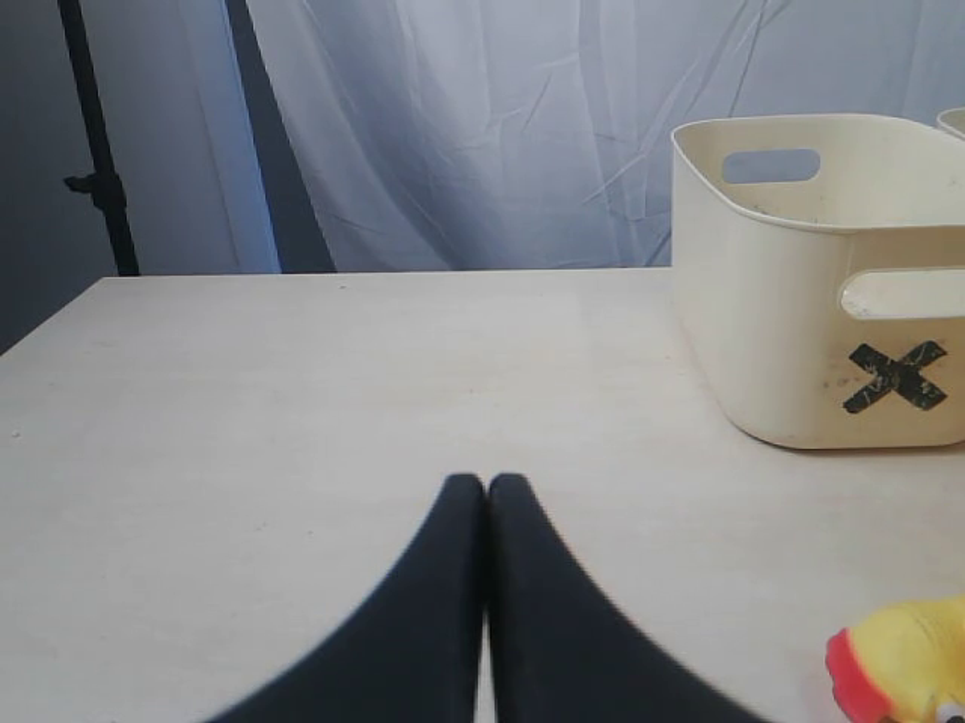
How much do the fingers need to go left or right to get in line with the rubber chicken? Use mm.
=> 153 mm to the right
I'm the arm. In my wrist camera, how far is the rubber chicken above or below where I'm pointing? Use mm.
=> 144 mm down
